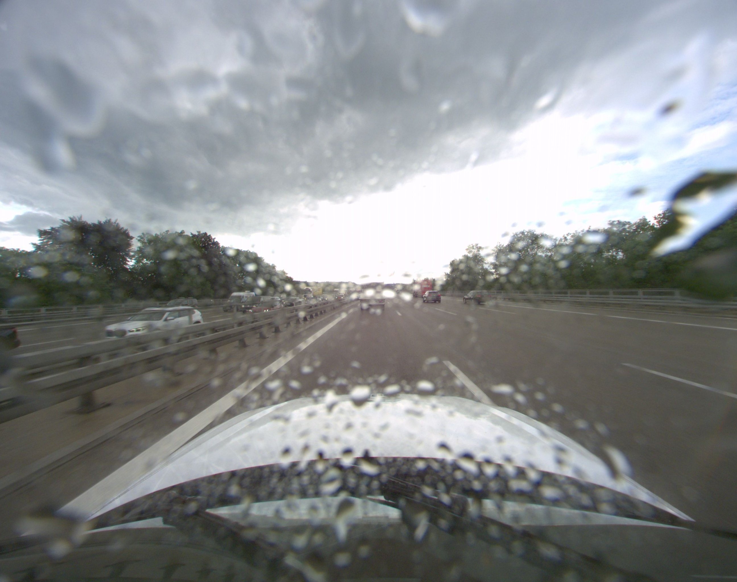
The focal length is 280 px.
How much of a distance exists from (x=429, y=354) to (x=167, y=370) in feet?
17.3

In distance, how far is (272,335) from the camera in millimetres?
9473

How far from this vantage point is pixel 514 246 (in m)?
77.9

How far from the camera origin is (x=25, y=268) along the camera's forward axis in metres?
32.7

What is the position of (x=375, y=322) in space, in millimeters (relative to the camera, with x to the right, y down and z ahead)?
(89, 1594, 13505)

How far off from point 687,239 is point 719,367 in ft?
72.3

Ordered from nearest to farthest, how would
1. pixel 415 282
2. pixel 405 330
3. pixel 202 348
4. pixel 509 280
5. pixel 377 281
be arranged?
pixel 202 348, pixel 405 330, pixel 377 281, pixel 509 280, pixel 415 282

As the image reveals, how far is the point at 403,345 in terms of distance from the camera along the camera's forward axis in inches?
309

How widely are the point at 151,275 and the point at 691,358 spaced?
77.6m

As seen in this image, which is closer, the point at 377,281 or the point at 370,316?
the point at 370,316

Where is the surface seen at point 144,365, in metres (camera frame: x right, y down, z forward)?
(-3.35, 1.10, 4.03)

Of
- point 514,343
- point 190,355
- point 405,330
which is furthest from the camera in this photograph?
point 405,330

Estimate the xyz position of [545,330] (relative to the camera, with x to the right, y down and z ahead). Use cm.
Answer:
(625, 148, 1004)

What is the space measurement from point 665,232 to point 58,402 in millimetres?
32952

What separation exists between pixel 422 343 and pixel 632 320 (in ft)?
37.6

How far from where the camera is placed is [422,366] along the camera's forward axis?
5562mm

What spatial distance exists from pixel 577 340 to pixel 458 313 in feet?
32.0

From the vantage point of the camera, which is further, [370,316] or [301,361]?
[370,316]

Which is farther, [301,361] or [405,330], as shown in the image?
[405,330]

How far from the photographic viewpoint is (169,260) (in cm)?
5384

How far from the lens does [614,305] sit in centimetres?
2075

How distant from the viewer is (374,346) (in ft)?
25.0

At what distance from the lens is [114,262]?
53.7m
